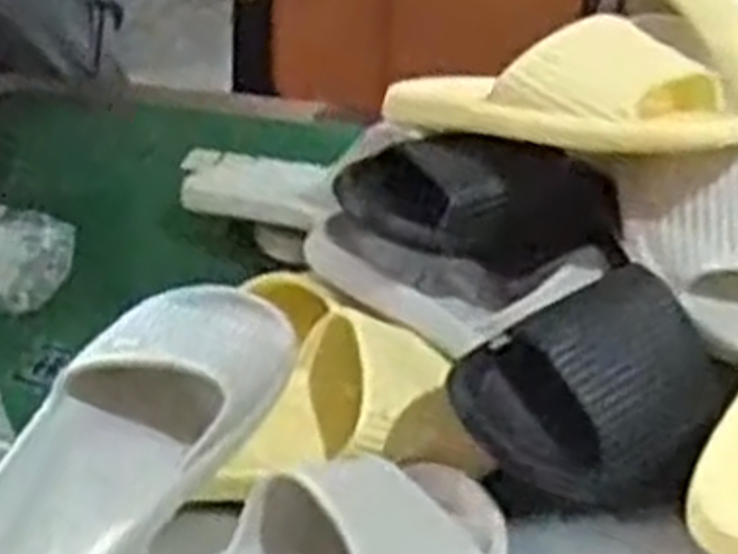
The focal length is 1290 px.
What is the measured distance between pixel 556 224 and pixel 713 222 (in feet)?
0.32

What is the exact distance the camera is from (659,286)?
29.24 inches

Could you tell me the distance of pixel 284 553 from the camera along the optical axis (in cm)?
65.1

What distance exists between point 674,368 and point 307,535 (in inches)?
8.74

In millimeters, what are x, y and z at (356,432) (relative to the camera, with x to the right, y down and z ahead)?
(-8, 89, 737)

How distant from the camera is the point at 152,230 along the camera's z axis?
1019 mm

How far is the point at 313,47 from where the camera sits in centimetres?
222.9

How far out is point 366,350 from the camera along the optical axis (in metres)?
0.74

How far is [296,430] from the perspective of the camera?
766mm

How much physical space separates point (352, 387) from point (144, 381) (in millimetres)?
120

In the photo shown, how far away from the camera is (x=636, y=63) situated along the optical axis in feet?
2.51

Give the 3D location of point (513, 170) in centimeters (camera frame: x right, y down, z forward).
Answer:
(8.7, -6.6, 81.8)

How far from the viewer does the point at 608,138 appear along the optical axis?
747mm

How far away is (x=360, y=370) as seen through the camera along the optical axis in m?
0.74

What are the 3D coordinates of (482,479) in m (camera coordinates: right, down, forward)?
(0.063, 0.115, 0.745)
